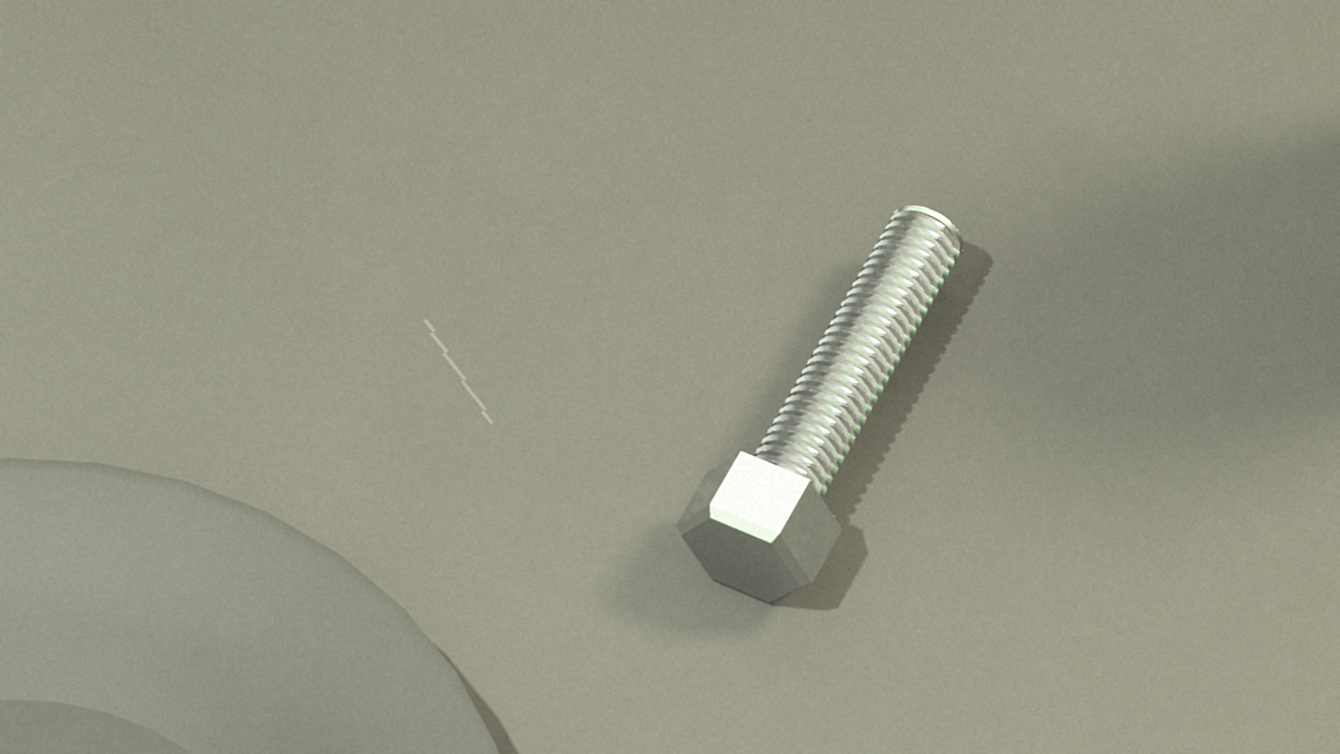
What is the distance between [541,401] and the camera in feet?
3.140

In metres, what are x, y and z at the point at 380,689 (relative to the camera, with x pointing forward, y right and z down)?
(0.900, -0.054, 0.058)

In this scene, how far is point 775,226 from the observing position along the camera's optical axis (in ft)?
3.217

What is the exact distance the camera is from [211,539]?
91.6 centimetres

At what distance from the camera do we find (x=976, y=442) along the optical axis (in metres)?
0.951

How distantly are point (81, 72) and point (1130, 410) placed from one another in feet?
0.747

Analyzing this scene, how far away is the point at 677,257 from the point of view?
97.6cm

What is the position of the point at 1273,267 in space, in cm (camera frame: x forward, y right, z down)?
(97.5, 12.1, -2.2)

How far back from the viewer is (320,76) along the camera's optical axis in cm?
100.2

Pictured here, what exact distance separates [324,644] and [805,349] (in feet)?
0.397

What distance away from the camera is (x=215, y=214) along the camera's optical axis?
3.223 ft

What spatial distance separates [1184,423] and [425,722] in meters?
0.167

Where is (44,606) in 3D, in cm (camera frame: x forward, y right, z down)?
(91.8, -11.8, 4.3)

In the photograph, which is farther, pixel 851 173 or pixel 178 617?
pixel 851 173

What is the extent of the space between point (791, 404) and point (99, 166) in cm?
15.7

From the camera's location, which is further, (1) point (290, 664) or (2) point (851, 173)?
(2) point (851, 173)

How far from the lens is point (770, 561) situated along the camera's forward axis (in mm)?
917

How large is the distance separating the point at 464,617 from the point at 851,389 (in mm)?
86

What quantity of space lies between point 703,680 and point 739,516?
3.3cm

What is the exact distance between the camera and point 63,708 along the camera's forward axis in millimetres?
914
